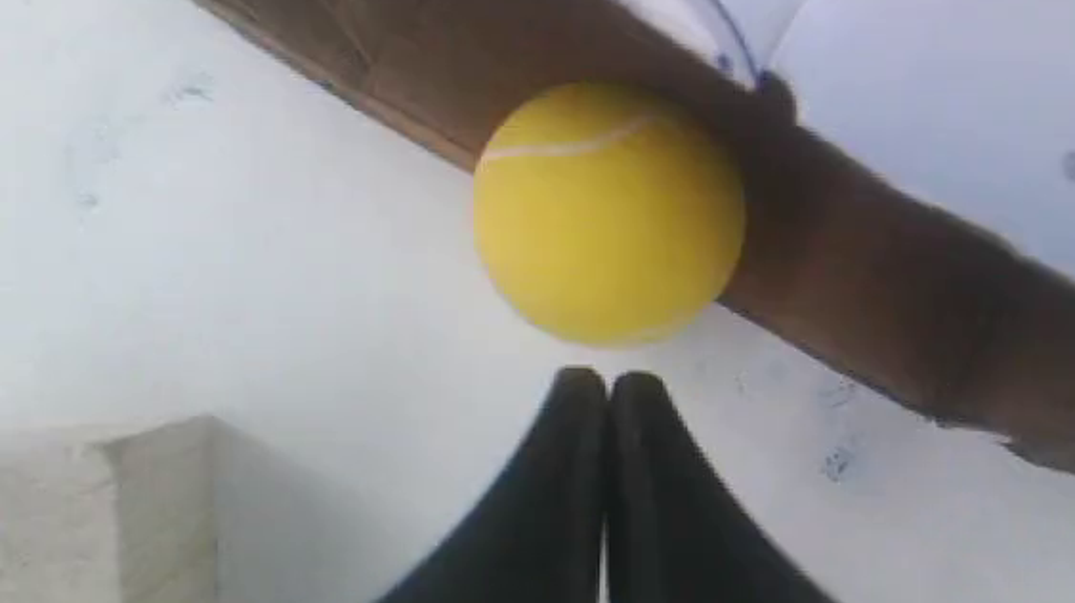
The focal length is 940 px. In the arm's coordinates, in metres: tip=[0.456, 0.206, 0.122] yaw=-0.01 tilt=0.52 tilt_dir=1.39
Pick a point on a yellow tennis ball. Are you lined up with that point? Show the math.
Yellow tennis ball: at (608, 203)
Spot straight below the gripper: (550, 394)
Offset right in the picture ≈ 0.007 m
Offset up in the picture ≈ 0.039 m
Picture right, in the arm's axes = (cos(yaw), sin(yaw)) = (cos(-0.01), sin(-0.01)) = (1.000, -0.010)
Picture up, in the arm's axes = (-sin(yaw), cos(yaw)) = (0.010, 1.000)
Move = offset right × picture right + offset up × picture up = 0.007 × (1.000, -0.010) + 0.039 × (0.010, 1.000) = (0.007, 0.039) m
Target = tip + move = (0.456, 0.206) + (0.007, 0.039) = (0.463, 0.245) m
Length of the move = √(0.007² + 0.039²) = 0.040 m
Lined up (within 0.02 m)? 0.040 ≥ 0.02, so no
